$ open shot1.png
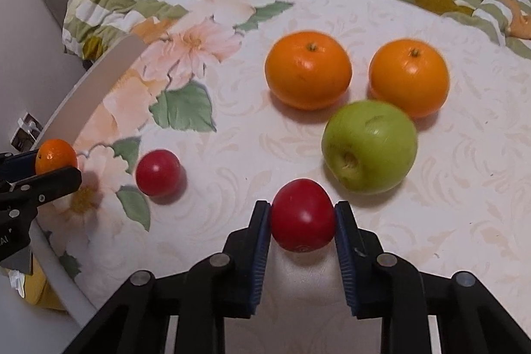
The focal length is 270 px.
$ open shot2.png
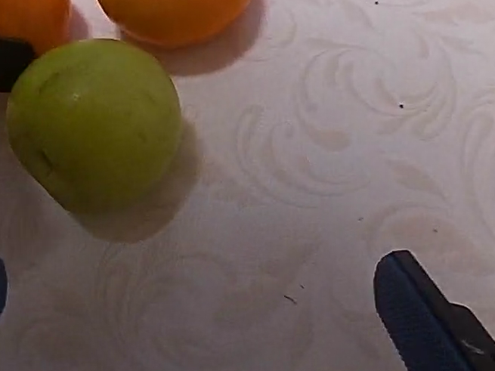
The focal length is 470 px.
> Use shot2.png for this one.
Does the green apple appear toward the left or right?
Left
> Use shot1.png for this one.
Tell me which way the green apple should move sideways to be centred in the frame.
Left
